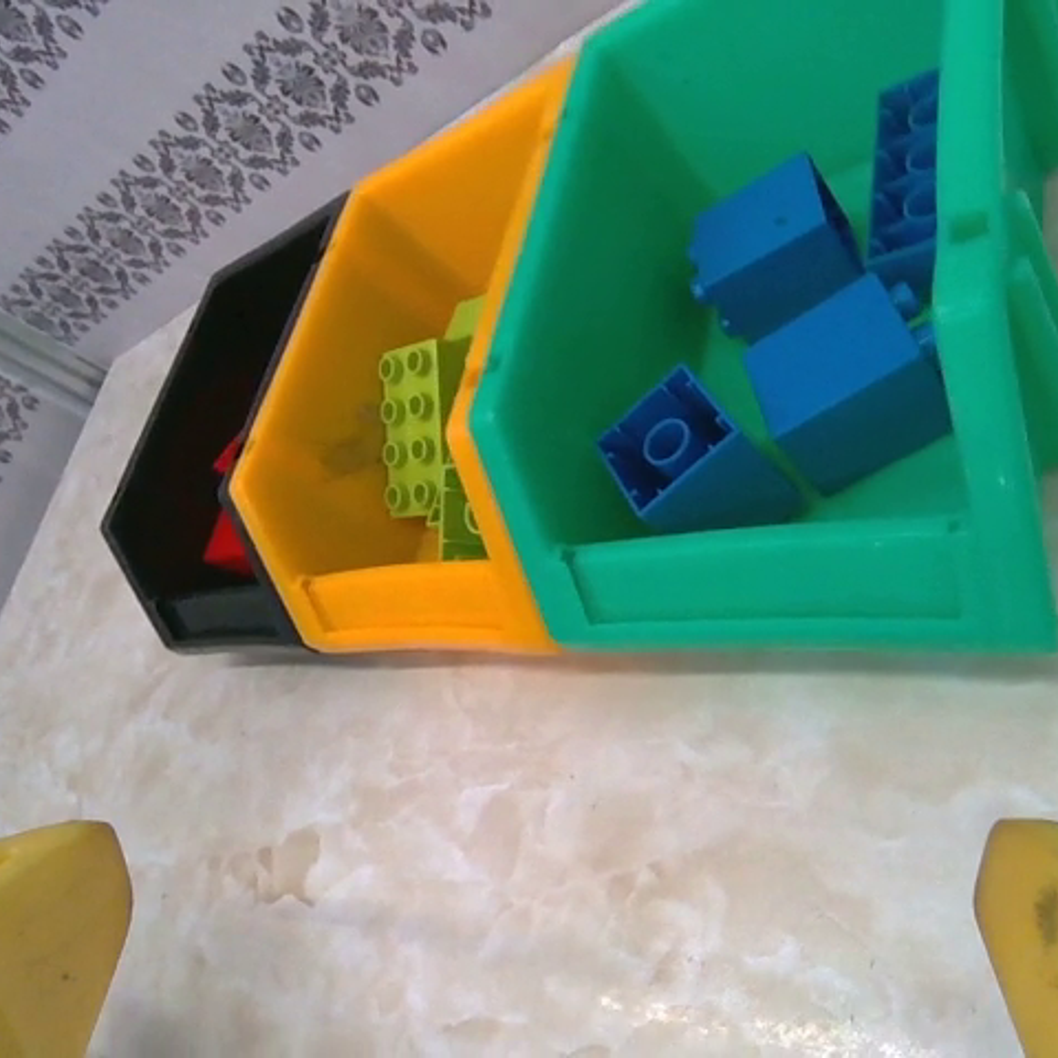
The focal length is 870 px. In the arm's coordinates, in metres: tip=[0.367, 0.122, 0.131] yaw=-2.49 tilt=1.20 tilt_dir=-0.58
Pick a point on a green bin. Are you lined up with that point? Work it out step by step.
Green bin: pixel (792, 591)
Where the gripper would land, going straight down: (949, 991)
Error right in the image ≈ 0.000 m
Error up in the image ≈ 0.072 m
Image right, in the arm's axes = (cos(yaw), sin(yaw)) = (cos(-2.49), sin(-2.49)) = (-0.795, -0.606)
Image up, in the arm's axes = (-sin(yaw), cos(yaw)) = (0.606, -0.795)
Move = error right × image right + error up × image up = 0.000 × (-0.795, -0.606) + 0.072 × (0.606, -0.795) = (0.044, -0.057) m
Goal = tip + move = (0.367, 0.122) + (0.044, -0.057) = (0.411, 0.065) m
Length of the move = √(0.044² + (-0.057)²) = 0.072 m
Lined up (within 0.02 m)? 0.072 ≥ 0.02, so no
